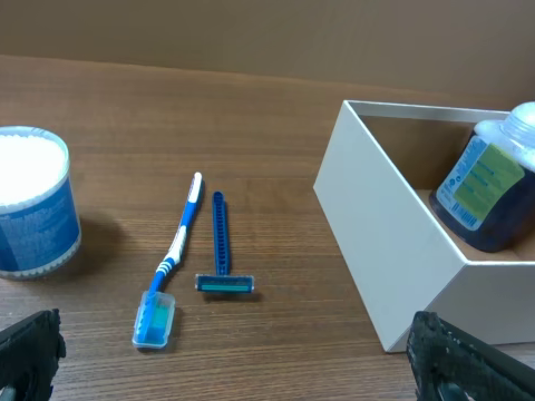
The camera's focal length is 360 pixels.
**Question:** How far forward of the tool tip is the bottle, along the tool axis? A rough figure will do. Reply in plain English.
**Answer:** Looks like 21 cm.

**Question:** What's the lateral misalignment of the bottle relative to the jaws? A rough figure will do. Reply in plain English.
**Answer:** Roughly 23 cm to the right for the bottle.

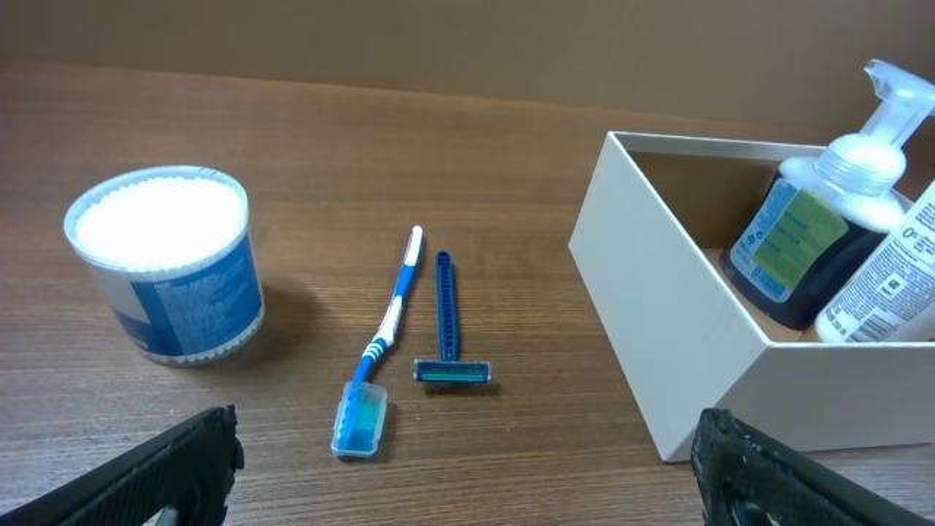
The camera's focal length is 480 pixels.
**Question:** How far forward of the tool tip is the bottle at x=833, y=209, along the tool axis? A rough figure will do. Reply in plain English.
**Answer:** Looks like 21 cm.

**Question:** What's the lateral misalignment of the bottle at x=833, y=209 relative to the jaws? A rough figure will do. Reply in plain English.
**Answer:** Roughly 23 cm to the right for the bottle at x=833, y=209.

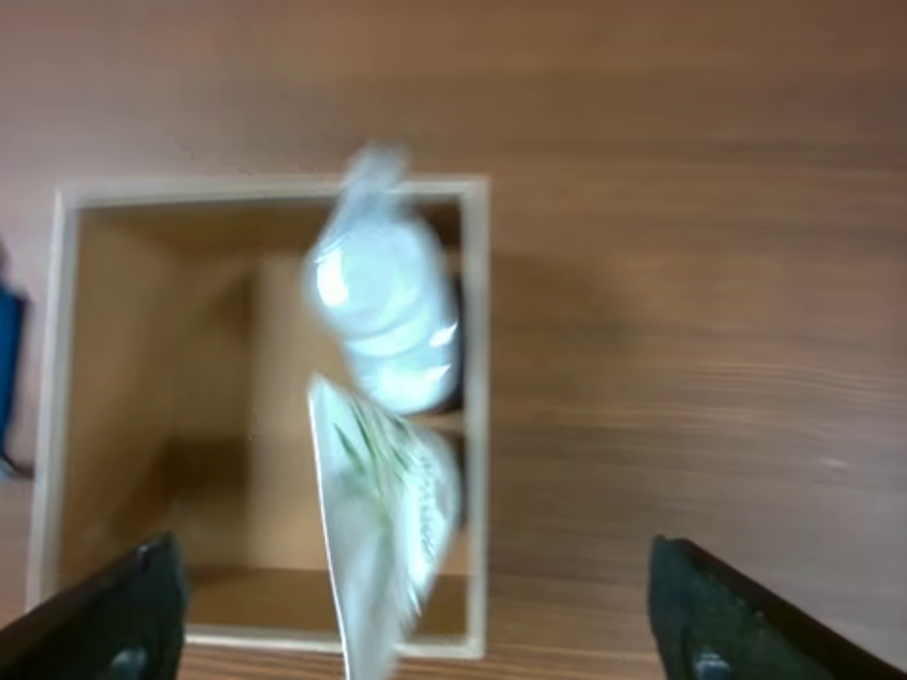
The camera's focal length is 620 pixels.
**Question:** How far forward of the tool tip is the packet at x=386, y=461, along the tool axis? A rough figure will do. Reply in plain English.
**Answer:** Looks like 7 cm.

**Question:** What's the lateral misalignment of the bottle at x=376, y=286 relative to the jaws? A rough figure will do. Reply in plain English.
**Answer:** Roughly 2 cm to the left for the bottle at x=376, y=286.

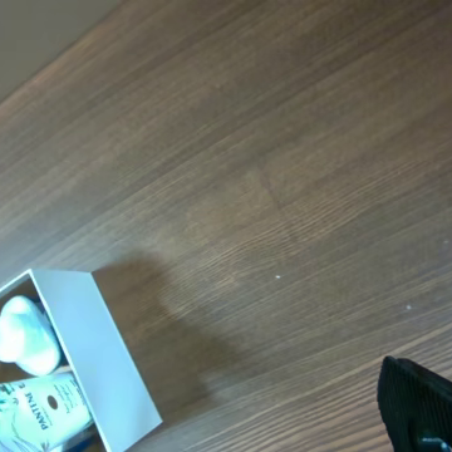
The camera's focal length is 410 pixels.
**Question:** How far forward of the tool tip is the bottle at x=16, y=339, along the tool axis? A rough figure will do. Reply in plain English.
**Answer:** Looks like 21 cm.

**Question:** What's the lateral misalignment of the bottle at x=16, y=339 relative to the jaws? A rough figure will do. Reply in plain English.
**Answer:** Roughly 15 cm to the left for the bottle at x=16, y=339.

